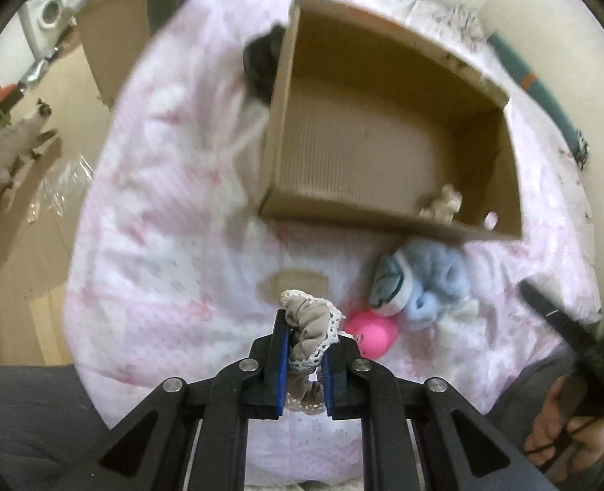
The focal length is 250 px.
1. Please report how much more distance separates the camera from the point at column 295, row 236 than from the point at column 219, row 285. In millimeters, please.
~30 millimeters
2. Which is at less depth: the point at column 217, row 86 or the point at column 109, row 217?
the point at column 109, row 217
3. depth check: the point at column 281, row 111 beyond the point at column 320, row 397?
yes
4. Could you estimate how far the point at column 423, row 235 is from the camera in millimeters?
~228 millimeters
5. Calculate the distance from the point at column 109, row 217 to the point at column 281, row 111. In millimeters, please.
~197 millimeters
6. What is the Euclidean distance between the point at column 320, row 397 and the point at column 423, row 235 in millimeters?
~190 millimeters
